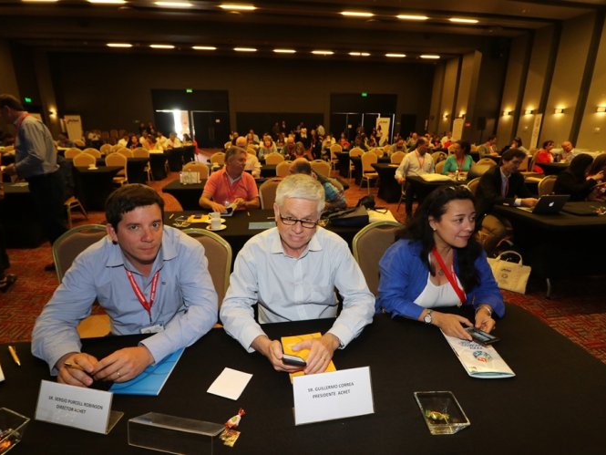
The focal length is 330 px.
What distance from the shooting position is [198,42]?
1219 centimetres

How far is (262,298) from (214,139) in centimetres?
1712

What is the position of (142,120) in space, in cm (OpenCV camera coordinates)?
(-789, -525, 1619)

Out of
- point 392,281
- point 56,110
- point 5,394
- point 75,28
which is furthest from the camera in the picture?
point 56,110

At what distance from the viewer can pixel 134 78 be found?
612 inches

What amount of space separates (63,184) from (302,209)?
379 cm

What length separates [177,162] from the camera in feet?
38.8

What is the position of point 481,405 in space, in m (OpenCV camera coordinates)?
(0.52, 0.52, 0.96)

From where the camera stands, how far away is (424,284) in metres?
1.67

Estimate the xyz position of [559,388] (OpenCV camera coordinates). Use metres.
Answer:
(0.79, 0.50, 1.01)

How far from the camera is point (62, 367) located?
104cm

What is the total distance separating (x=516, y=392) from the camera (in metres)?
1.00

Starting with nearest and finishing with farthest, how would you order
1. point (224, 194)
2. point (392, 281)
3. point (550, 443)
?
1. point (550, 443)
2. point (392, 281)
3. point (224, 194)

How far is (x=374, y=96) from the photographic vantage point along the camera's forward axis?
17.2 m

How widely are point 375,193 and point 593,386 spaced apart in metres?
7.59

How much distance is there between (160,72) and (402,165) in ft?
46.5

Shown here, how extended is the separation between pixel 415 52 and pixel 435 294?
47.3 ft

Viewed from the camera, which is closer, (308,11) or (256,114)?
(308,11)

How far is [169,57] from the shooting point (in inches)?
608

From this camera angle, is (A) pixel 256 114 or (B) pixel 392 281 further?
(A) pixel 256 114

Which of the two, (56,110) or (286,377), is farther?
(56,110)

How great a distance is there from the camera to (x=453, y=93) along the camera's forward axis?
14891mm

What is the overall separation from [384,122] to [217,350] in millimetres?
17630
